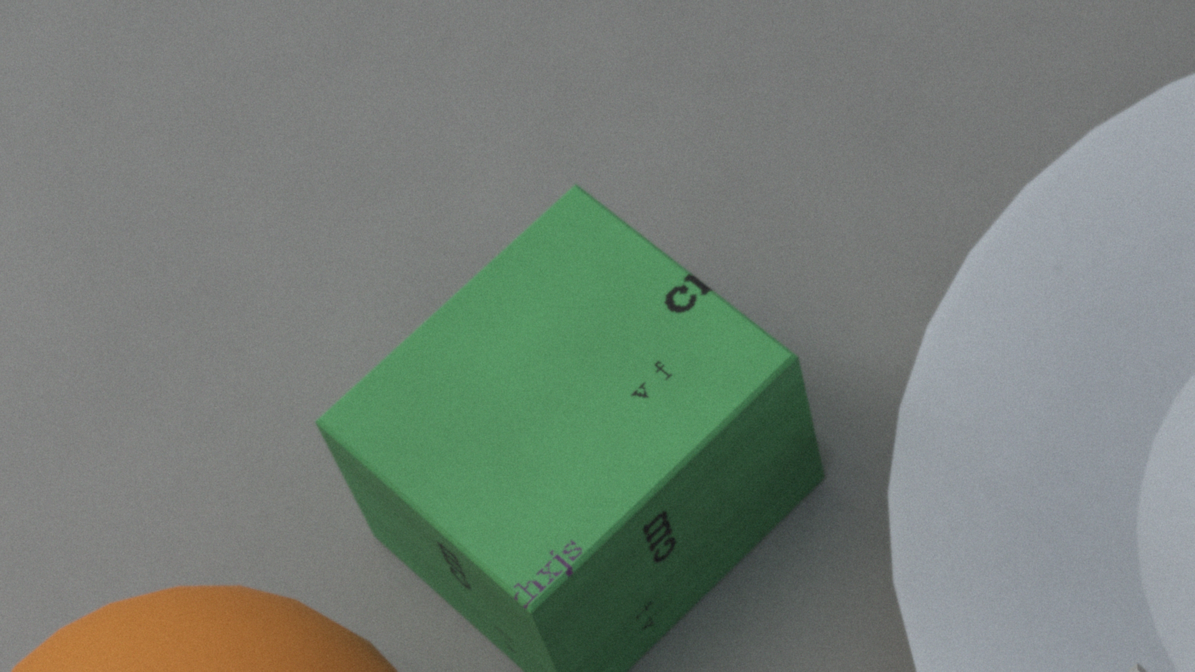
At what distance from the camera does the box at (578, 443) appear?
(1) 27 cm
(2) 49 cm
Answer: (2) 49 cm
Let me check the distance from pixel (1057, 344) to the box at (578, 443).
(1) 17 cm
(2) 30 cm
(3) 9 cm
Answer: (3) 9 cm
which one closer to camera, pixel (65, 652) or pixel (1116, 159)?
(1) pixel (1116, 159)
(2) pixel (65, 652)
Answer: (2) pixel (65, 652)
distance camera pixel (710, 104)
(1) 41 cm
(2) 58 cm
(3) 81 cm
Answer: (2) 58 cm
